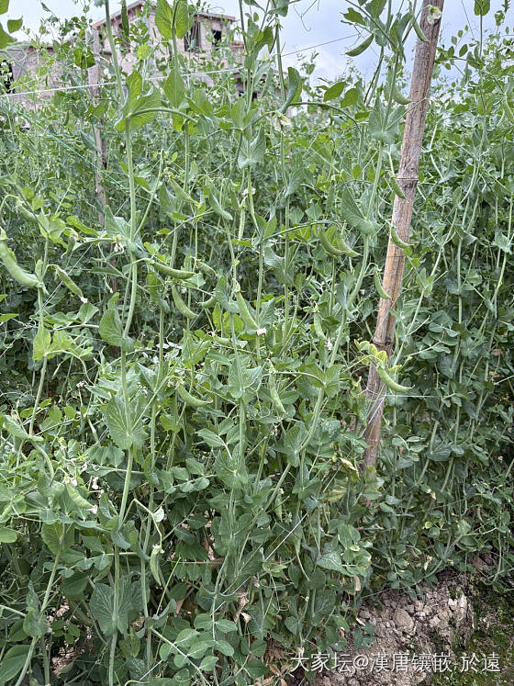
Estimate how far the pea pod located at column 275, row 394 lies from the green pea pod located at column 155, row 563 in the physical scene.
0.36 m
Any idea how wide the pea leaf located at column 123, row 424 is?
0.05 m
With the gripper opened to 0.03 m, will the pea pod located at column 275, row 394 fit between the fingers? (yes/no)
yes
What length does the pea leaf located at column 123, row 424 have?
0.09 m
